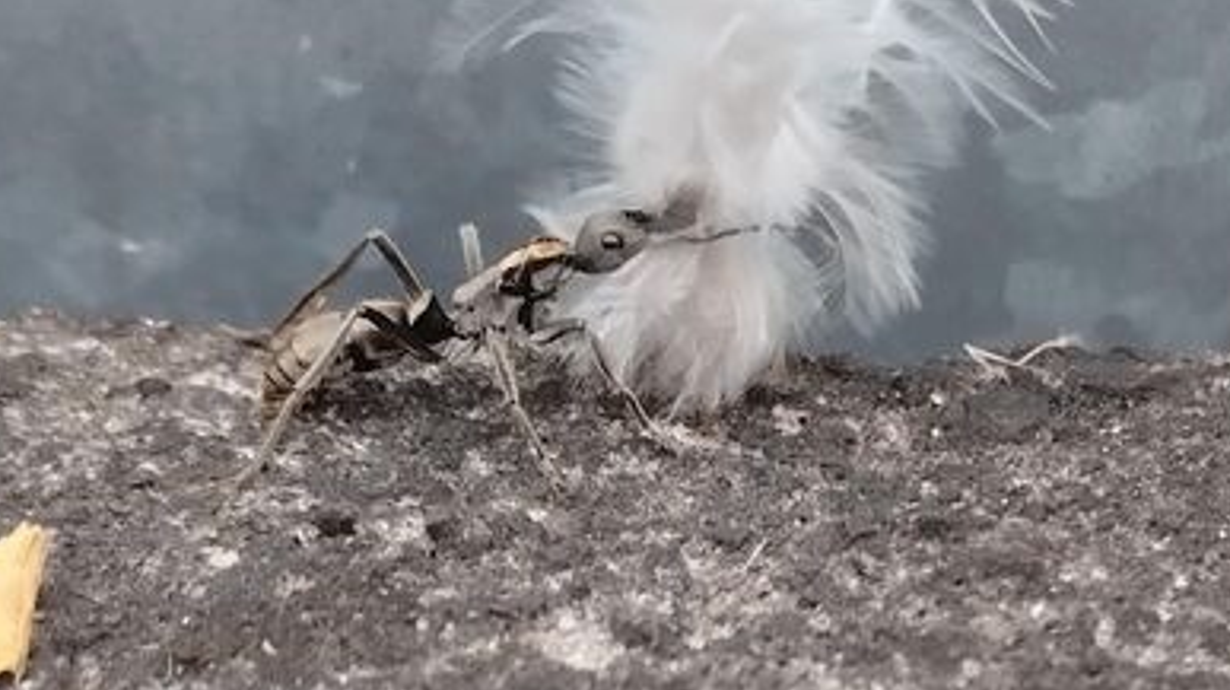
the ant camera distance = 8 centimetres
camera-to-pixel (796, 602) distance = 7 centimetres
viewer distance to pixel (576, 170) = 8 centimetres
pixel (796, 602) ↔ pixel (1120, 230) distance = 2 centimetres
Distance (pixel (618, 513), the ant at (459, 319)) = 1 centimetre
